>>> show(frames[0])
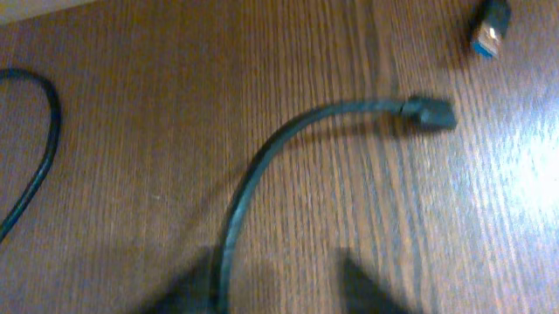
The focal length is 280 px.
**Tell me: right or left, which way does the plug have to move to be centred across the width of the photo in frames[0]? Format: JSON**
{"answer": "left"}

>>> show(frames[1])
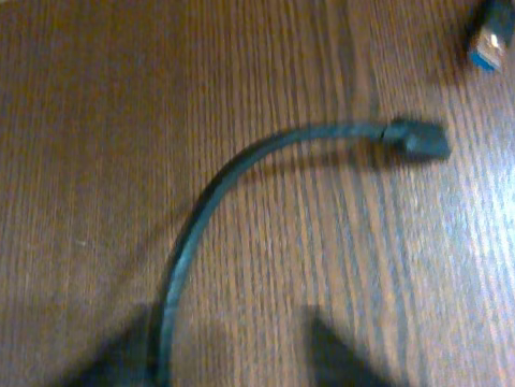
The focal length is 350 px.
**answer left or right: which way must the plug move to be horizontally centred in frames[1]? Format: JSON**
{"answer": "left"}

